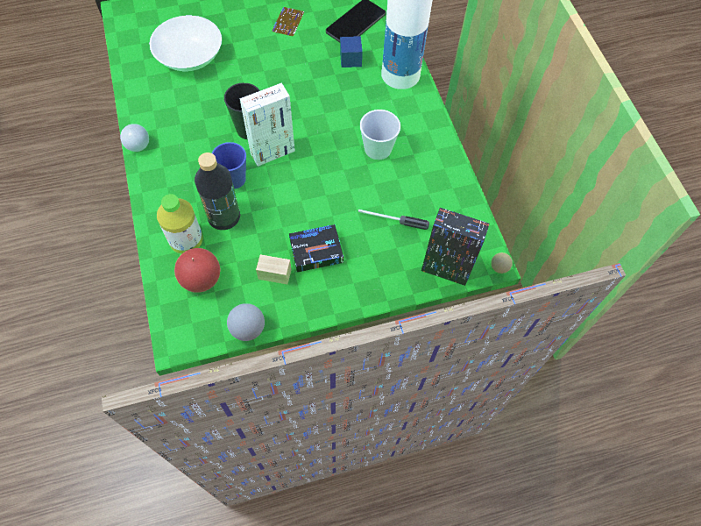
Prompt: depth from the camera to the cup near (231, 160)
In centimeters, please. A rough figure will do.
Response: Somewhere near 132 cm.

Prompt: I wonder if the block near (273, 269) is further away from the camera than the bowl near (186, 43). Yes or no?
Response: no

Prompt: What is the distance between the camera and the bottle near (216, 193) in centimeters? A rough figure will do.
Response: Close to 116 cm.

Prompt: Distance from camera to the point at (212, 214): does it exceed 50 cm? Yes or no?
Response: yes

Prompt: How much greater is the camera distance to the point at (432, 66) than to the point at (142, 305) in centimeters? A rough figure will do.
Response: 46 cm more distance.

